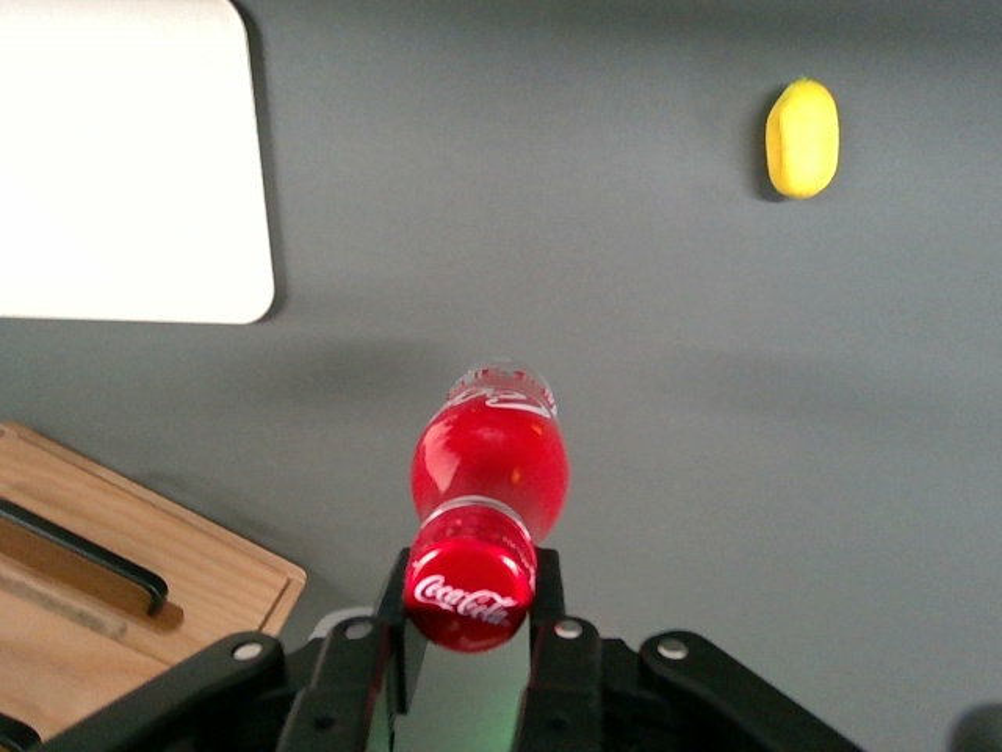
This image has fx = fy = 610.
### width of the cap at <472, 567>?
2.6 centimetres.

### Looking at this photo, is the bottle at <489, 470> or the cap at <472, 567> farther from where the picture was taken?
The bottle.

